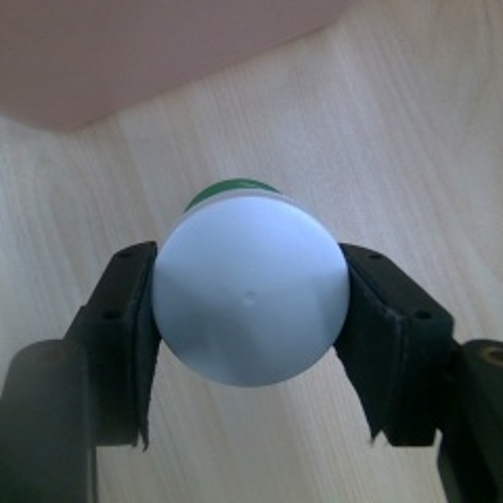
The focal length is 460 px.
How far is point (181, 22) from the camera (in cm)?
11.9
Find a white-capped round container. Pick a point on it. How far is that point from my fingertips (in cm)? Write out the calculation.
Where the fingertips would meet: at (240, 277), depth ≈ 11.2 cm
White-capped round container: at (250, 273), depth ≈ 8.6 cm
Forward = object depth − fingertip depth = 8.6 − 11.2 = -2.6 cm
Right of the fingertips ≈ 0.0 cm
Down from the fingertips ≈ -0.2 cm
Straight-line distance = √(forward² + right² + down²) = √((-2.6)² + 0.0² + (-0.2)²) = 2.6 cm
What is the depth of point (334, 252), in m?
0.087
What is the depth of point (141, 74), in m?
0.151
